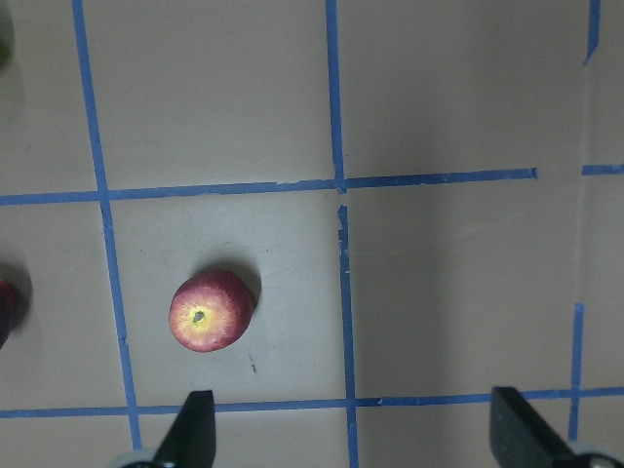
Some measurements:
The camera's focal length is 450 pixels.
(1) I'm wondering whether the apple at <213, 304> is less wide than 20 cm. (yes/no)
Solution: yes
